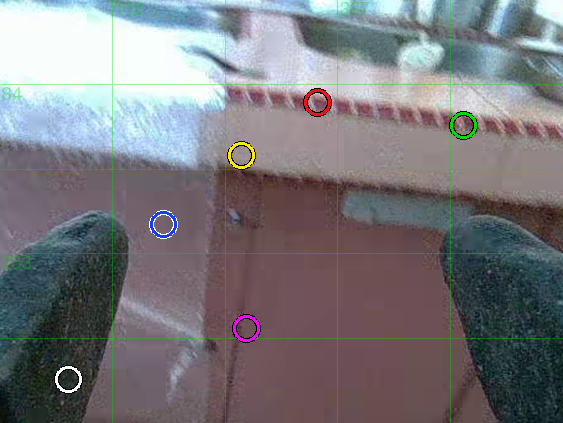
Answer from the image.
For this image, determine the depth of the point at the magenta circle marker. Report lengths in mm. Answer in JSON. {"value_mm": 660}
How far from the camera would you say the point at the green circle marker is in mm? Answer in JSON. {"value_mm": 457}
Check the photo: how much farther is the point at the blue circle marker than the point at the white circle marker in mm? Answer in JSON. {"value_mm": 406}
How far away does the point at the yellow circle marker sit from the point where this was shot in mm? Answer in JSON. {"value_mm": 458}
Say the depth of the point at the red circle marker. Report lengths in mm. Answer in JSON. {"value_mm": 447}
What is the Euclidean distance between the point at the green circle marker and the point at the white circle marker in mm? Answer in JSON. {"value_mm": 444}
